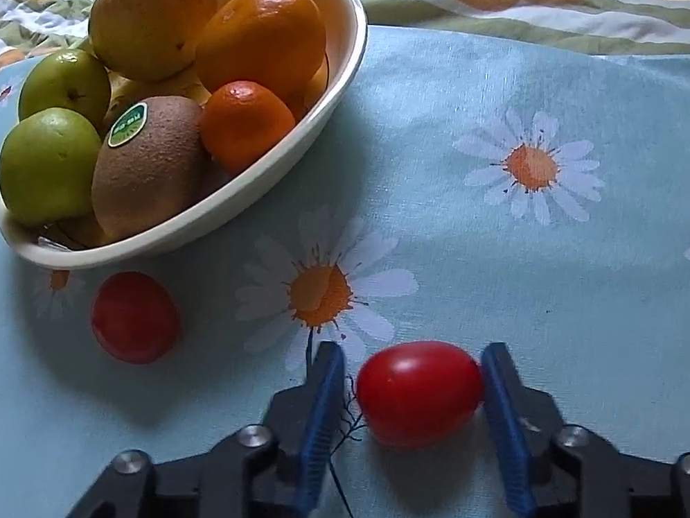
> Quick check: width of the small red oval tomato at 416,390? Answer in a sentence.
I'd put it at 3.3 cm.
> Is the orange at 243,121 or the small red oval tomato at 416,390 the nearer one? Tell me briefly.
Closer: the small red oval tomato
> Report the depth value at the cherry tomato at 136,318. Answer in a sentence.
The depth is 11.6 cm.
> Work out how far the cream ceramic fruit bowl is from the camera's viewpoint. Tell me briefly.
Somewhere near 16.8 cm.
